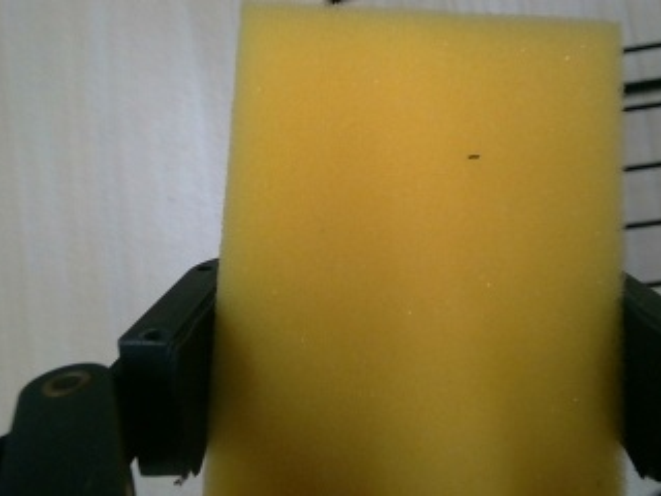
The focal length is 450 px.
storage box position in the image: Can't see any storage box.
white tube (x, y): White tube not found.
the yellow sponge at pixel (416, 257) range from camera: 64 millimetres.
